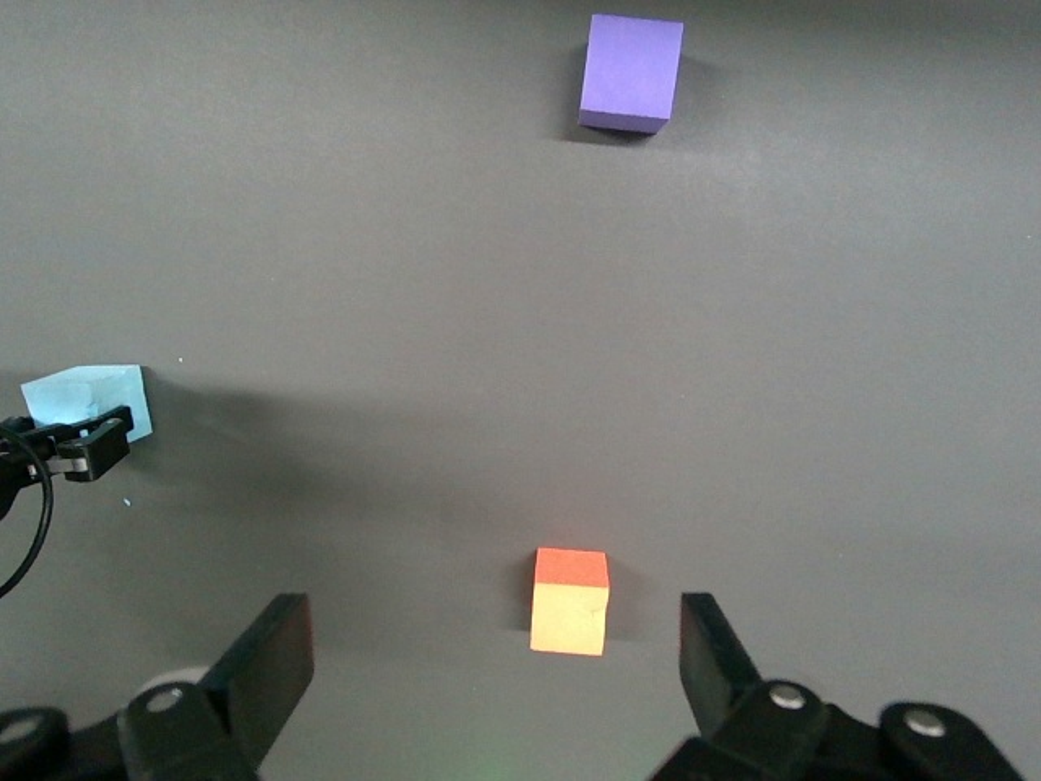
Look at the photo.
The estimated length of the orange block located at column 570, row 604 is 84 millimeters.
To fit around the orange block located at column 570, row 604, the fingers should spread 60 millimeters.
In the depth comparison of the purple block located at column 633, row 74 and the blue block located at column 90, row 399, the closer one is the purple block.
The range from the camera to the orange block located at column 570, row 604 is 506 millimeters.
